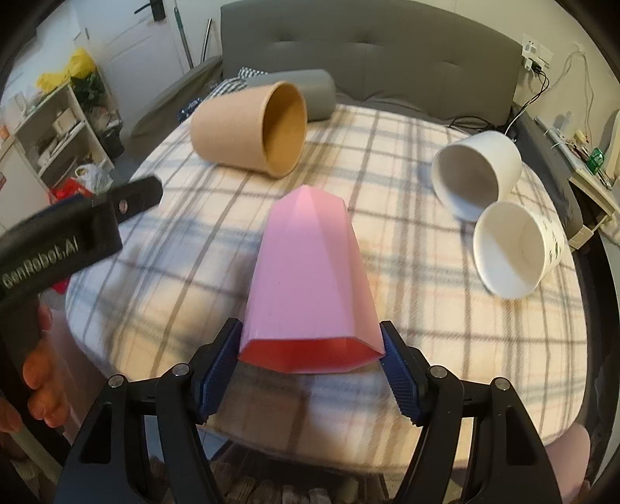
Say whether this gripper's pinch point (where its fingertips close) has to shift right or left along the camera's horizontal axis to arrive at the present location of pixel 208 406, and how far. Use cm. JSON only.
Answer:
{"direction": "left", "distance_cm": 3.4}

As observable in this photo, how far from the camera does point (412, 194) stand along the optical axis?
203 mm

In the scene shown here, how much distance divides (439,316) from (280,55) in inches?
37.79

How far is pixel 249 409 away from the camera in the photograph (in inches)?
4.81

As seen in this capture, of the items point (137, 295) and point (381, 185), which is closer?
point (137, 295)

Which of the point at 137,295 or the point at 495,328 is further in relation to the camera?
the point at 137,295

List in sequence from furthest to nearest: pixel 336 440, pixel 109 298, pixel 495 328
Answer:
pixel 109 298
pixel 495 328
pixel 336 440

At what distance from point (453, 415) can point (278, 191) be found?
0.664ft

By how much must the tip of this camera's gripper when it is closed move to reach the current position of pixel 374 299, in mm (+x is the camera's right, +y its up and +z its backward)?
(43, 10, -26)

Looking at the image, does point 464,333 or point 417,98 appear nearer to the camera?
point 464,333

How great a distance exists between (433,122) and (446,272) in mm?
746

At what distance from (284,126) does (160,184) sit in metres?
0.161

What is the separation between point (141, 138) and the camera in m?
0.548

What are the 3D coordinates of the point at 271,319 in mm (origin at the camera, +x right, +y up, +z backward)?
(-14, -21, -81)

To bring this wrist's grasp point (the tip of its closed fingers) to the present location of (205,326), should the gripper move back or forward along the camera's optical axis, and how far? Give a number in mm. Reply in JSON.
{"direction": "forward", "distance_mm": 19}

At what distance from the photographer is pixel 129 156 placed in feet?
1.898

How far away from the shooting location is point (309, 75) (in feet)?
0.714

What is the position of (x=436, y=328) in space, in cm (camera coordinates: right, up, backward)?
(8.7, -4.7, -14.2)

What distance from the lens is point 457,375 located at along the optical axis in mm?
125

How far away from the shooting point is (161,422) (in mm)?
45

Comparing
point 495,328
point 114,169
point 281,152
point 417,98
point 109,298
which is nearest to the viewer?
point 495,328

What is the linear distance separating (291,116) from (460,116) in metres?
0.806

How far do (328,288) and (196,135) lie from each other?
19.4 cm

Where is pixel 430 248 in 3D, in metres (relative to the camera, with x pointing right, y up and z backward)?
(0.096, 0.009, -0.174)

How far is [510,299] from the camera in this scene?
0.482 ft

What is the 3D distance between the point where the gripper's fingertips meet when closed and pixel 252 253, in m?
0.077

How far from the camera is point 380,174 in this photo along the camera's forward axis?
21.7 centimetres
